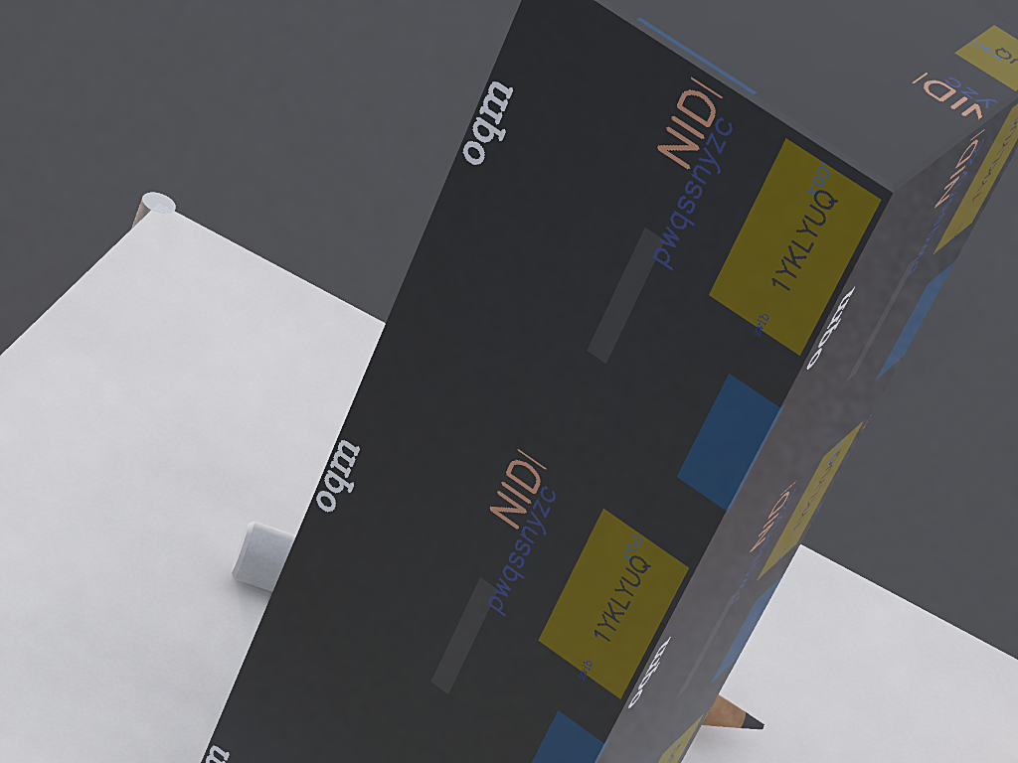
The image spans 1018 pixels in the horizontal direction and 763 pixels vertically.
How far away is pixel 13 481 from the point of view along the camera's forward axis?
2.199 feet

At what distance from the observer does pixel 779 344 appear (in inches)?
18.91

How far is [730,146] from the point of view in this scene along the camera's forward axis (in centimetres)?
47.2

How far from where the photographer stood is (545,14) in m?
0.480

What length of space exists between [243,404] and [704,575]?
230 millimetres

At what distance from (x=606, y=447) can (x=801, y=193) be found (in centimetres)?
6.1

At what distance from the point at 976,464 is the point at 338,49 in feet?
3.044

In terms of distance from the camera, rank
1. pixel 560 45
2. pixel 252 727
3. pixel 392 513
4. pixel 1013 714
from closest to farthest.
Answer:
pixel 560 45 → pixel 392 513 → pixel 252 727 → pixel 1013 714

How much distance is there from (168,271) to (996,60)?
0.296 m

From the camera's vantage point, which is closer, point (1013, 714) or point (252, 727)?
point (252, 727)

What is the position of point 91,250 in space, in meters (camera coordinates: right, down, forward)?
(-0.441, -0.138, 3.244)

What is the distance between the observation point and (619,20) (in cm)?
47.4

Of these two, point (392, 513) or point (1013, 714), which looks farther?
point (1013, 714)

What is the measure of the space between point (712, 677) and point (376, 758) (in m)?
0.070

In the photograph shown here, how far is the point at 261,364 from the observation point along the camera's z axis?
28.98 inches

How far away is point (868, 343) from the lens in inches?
20.34

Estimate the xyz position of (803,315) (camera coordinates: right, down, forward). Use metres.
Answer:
(0.046, -0.010, 0.476)

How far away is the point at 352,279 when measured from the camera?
337.6 cm

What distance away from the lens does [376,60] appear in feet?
12.361

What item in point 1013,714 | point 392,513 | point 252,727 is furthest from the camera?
point 1013,714

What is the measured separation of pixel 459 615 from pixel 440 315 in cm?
5.6

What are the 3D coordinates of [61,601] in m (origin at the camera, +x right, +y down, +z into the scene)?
(-0.094, 0.046, 0.645)

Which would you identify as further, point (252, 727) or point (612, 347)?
point (252, 727)
